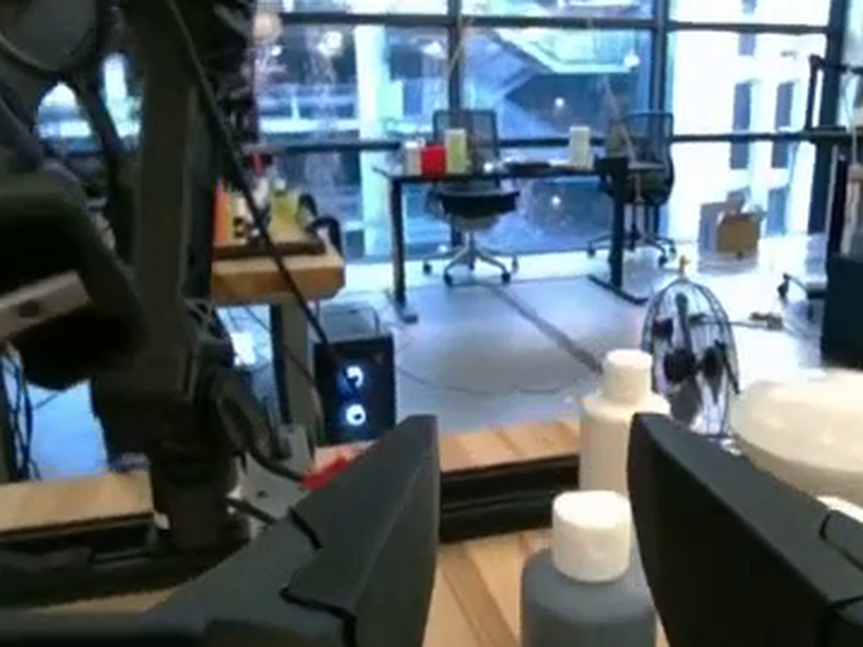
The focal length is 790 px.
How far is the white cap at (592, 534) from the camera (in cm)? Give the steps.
Actual size ≈ 3.0 cm
Edge pixels: (592, 491), (592, 580)
Size in pixels = 580 − 491 = 89 px
Depth = focal length × actual size / size in pixels = 790 × 3.0 / 89 = 26.6 cm
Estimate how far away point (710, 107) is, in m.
4.970
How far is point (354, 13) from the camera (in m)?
4.449
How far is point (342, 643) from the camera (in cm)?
5.6
